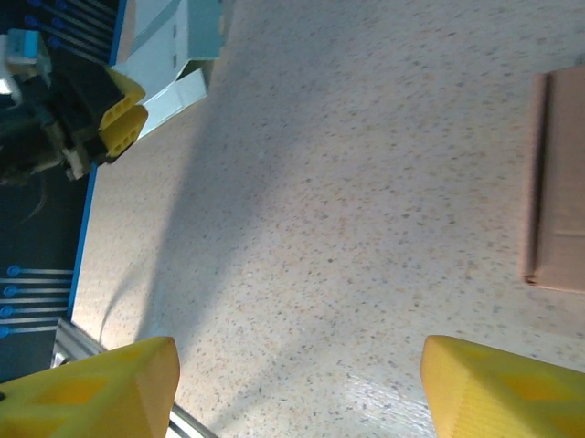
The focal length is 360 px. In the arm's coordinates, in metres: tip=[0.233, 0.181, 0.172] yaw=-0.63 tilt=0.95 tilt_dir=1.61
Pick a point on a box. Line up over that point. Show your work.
Box: pixel (553, 257)
Where the gripper would land: (476, 326)
Offset right in the picture ≈ 0.046 m
Offset up in the picture ≈ 0.032 m
Picture right, in the arm's axes = (cos(yaw), sin(yaw)) = (cos(-0.63), sin(-0.63)) = (0.808, -0.589)
Picture up, in the arm's axes = (-sin(yaw), cos(yaw)) = (0.589, 0.808)
Move = offset right × picture right + offset up × picture up = 0.046 × (0.808, -0.589) + 0.032 × (0.589, 0.808) = (0.056, -0.001) m
New position = tip + move = (0.233, 0.181) + (0.056, -0.001) = (0.289, 0.180) m
Length of the move = √(0.056² + (-0.001)²) = 0.056 m
Lined up before moving (within 0.02 m)? 0.056 ≥ 0.02, so no
